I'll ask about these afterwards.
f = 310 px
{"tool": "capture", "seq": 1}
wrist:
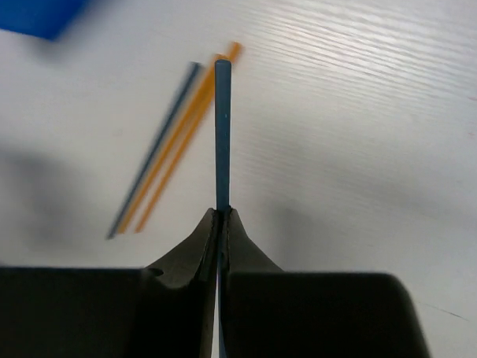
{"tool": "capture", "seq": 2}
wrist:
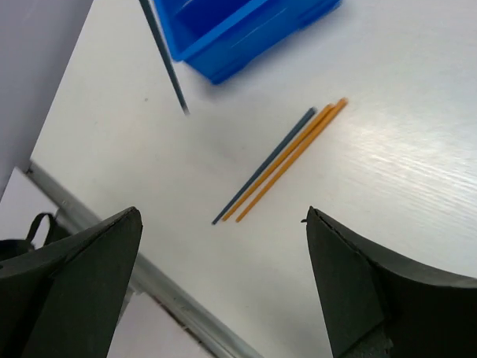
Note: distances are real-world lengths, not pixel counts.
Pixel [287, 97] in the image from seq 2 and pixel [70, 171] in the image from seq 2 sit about 42 cm from each other.
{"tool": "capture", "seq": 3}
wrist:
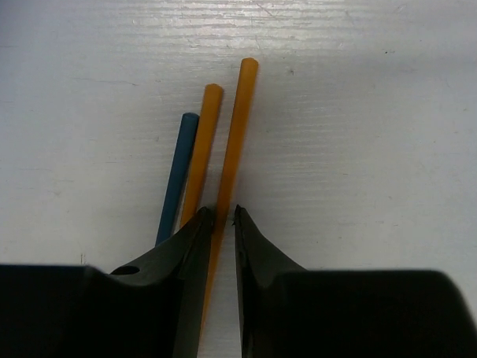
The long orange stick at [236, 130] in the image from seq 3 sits 14 cm from the camera.
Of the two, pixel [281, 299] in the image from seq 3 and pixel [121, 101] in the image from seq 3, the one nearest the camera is pixel [281, 299] in the image from seq 3.
